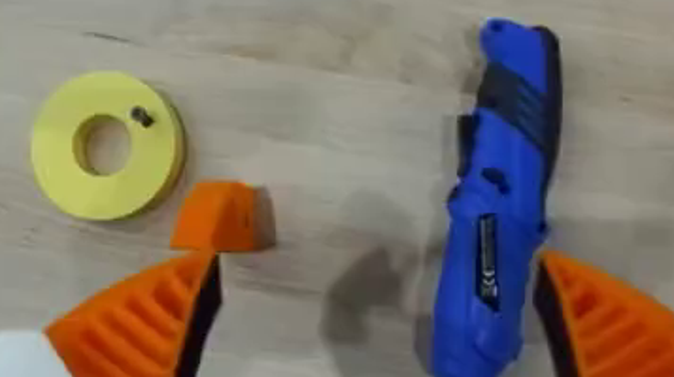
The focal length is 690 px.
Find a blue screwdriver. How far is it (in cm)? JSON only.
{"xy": [508, 132], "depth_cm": 36.5}
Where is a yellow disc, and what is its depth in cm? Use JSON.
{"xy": [101, 95], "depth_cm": 41.0}
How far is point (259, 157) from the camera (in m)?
0.414
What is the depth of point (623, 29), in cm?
40.0
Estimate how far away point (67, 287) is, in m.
0.420
